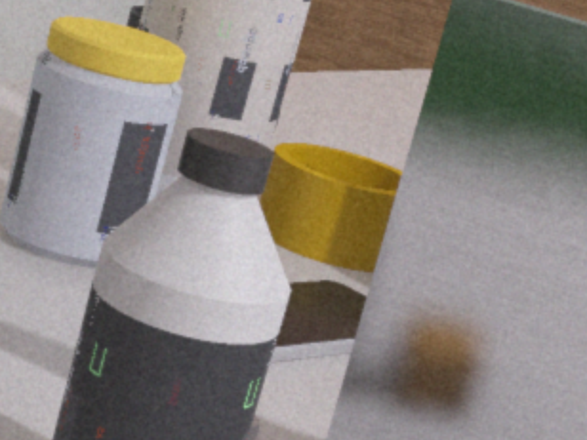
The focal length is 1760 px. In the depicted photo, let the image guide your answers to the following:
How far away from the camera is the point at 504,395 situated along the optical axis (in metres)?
0.659

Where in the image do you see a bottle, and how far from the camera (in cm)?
(168, 366), 57.1 cm

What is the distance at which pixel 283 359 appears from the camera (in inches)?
32.93

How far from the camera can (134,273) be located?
570 mm

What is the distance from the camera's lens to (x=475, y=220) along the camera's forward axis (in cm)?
64.2

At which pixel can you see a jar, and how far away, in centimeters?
(90, 138), 86.9 centimeters

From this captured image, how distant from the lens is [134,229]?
0.582 metres
